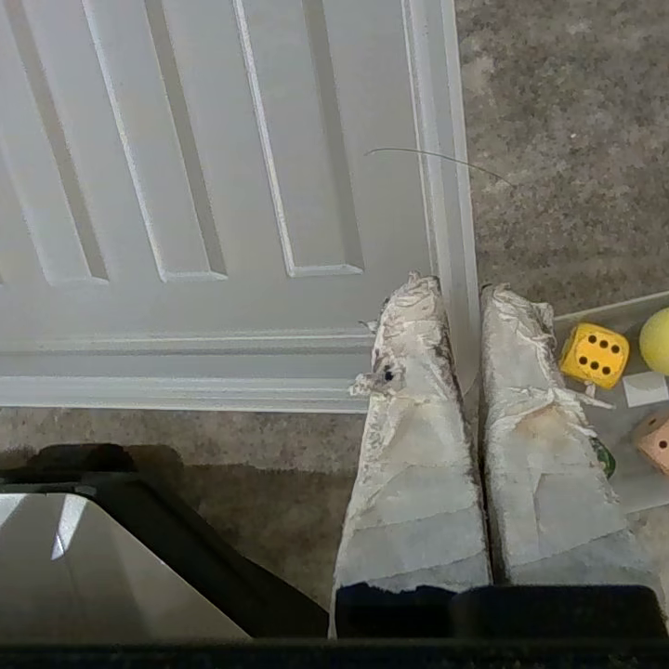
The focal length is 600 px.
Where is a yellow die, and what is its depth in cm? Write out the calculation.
Position in the image: (595, 356)
Edges: (586, 381), (604, 328)
Apparent size = √((604 − 586)² + (381 − 328)²) = 56 px
Real size ≈ 5.2 cm
Distance from the camera = focal length × real size / apparent size = 600 × 5.2 / 56 = 55.7 cm
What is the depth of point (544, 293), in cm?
61.0
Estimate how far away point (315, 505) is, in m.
0.615
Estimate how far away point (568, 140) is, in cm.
62.1
